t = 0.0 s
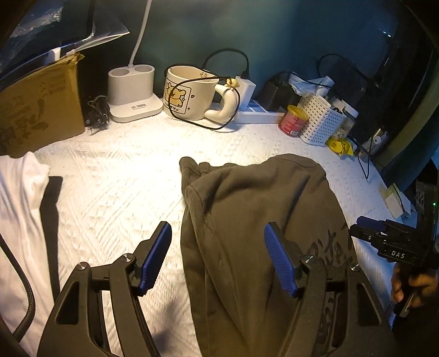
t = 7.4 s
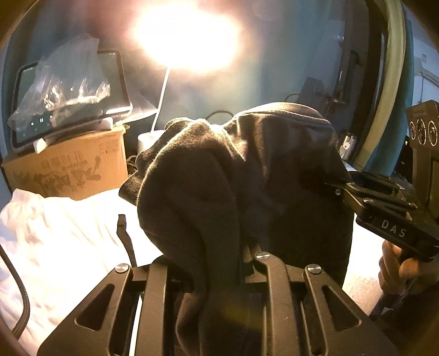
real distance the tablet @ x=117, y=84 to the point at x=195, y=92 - 18.2 centimeters
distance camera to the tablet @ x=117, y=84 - 23.4 centimeters
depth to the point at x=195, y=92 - 35.5 centimeters
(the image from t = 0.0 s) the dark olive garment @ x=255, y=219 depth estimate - 16.5 centimeters
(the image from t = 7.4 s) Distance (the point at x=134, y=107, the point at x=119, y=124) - 4.8 centimeters
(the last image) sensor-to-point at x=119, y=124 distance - 23.7 centimeters
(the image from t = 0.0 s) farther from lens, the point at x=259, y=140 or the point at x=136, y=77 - The point at x=259, y=140
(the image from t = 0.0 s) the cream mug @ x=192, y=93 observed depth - 24.2 centimeters
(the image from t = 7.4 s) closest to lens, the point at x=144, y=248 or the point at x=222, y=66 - The point at x=144, y=248
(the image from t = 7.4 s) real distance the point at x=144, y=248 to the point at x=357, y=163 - 125.9 centimeters
